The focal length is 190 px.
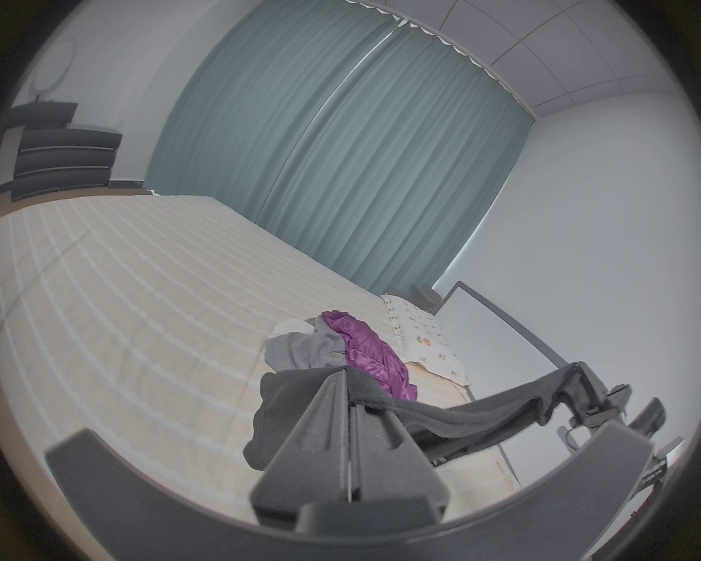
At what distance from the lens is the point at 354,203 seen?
1490 mm

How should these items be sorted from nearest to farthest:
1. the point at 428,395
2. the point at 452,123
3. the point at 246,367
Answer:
the point at 246,367 → the point at 428,395 → the point at 452,123

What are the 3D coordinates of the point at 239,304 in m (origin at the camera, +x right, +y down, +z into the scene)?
(-0.332, 0.072, 0.522)

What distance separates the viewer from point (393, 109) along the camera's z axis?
47.67 inches

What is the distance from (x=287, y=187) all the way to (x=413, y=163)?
3.520ft

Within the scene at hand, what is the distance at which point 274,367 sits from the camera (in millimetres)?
404

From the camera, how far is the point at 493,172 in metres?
1.347

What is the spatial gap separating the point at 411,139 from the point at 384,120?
0.270 m

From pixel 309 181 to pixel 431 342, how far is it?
4.778 ft

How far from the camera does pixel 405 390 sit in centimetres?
51.3

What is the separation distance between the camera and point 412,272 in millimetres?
1731

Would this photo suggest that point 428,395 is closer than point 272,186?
Yes

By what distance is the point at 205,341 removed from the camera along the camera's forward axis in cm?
35.3

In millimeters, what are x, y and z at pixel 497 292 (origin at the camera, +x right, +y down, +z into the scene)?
(938, 72, 1014)

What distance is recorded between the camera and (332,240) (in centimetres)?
159.3

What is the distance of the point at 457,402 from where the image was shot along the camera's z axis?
696mm

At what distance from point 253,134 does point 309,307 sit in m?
1.608

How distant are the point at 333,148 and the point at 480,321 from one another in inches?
64.69

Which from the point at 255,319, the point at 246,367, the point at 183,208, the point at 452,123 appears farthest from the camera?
the point at 452,123

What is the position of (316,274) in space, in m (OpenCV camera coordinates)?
(-0.195, -0.036, 1.100)

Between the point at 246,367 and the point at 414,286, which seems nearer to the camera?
the point at 246,367

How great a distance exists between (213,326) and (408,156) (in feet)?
5.537

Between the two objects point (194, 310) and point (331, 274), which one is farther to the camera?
point (331, 274)
